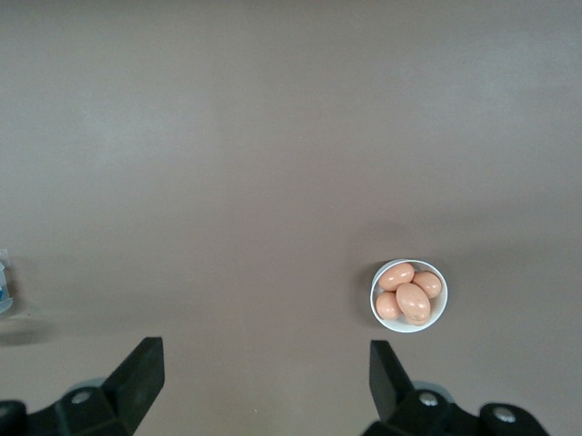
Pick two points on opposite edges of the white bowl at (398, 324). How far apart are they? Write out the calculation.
Physical span ≈ 11.7 cm
Edge pixels: (370, 295), (446, 295)
Span in pixels = 446 - 370 = 76 px
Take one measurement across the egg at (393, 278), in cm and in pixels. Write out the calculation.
Physical span ≈ 5.6 cm
Edge pixels: (380, 285), (413, 268)
Span in pixels = sqrt((413 - 380)^2 + (285 - 268)^2) = 37 px
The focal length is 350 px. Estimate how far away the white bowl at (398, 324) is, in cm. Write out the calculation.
Depth = focal length * physical span / span in pixels = 350 * 11.7 / 76 = 53.9 cm
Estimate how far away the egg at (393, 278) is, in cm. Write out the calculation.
Depth = focal length * physical span / span in pixels = 350 * 5.6 / 37 = 53.0 cm
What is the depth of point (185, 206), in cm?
55.9
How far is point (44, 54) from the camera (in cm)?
52.1
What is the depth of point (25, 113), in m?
0.54
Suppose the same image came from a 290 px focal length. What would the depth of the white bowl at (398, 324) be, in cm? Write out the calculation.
Depth = focal length * physical span / span in pixels = 290 * 11.7 / 76 = 44.6 cm
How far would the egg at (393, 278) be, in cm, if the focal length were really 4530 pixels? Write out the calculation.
Depth = focal length * physical span / span in pixels = 4530 * 5.6 / 37 = 685.6 cm
